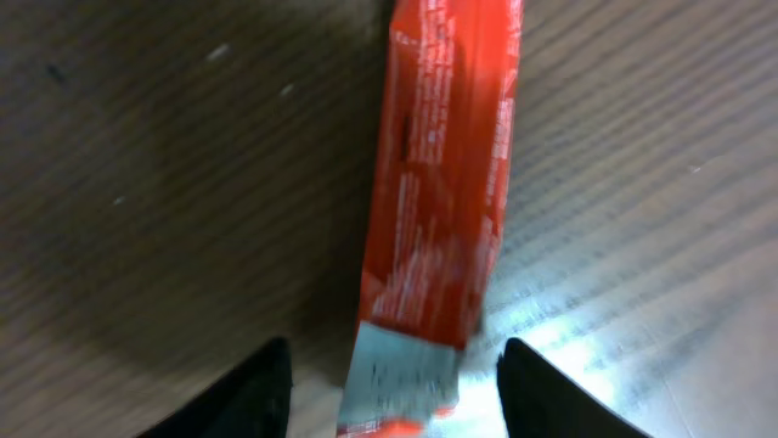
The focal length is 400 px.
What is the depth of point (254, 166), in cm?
9.8
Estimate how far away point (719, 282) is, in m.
0.108
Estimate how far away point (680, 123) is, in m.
0.099
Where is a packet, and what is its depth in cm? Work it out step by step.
Pixel: (452, 65)
Opposite edges: (371, 210), (502, 228)
Apparent span = √((502 - 371)² + (228 - 210)²) = 132 px
True span ≈ 2.9 cm
Distance = focal length × true span / apparent span = 400 × 2.9 / 132 = 8.8 cm
